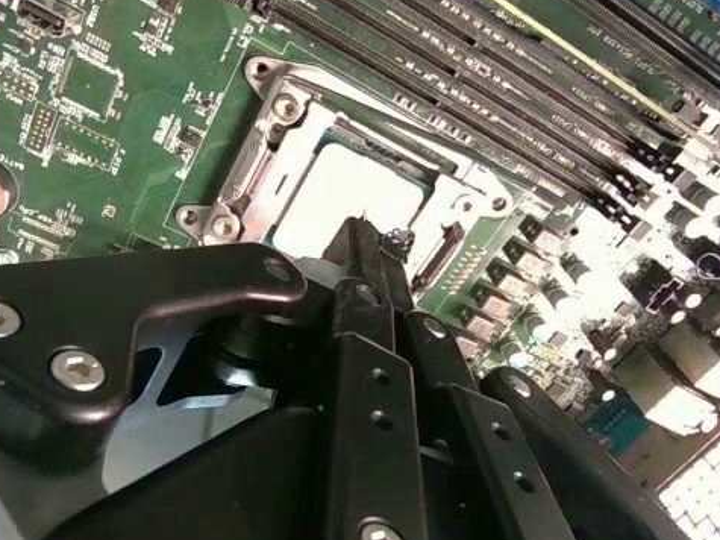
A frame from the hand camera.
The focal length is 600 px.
<question>Could you estimate how far the point at 622,505 is from the camera? Round it. Write numbers in words.</question>
<answer>ten centimetres</answer>
<question>Depth estimate for the point at 640,467, please. Round it. Write numbers in words.</question>
<answer>twenty-six centimetres</answer>
<question>At what distance from the camera does the point at 21,102 appear? Round it. Write numbers in words.</question>
<answer>eighteen centimetres</answer>
